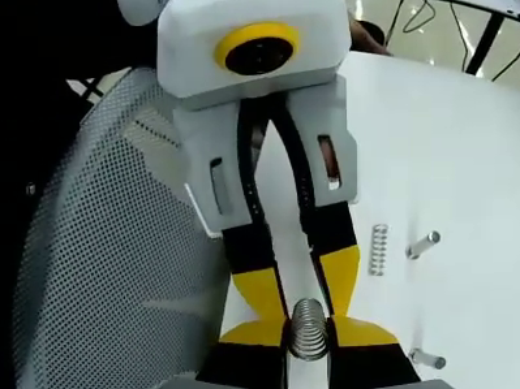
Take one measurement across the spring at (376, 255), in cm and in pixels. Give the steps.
Actual size ≈ 5.3 cm
Opposite edges: (375, 275), (380, 224)
Apparent size = √((380 − 375)² + (275 − 224)²) = 51 px
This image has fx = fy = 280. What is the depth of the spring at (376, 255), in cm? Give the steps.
Depth = focal length × actual size ÷ apparent size = 280 × 5.3 ÷ 51 = 29.1 cm
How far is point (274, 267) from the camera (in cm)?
13.1
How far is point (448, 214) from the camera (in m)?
0.286
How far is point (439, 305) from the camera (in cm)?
24.5
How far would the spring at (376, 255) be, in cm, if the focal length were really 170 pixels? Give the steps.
Depth = focal length × actual size ÷ apparent size = 170 × 5.3 ÷ 51 = 17.7 cm
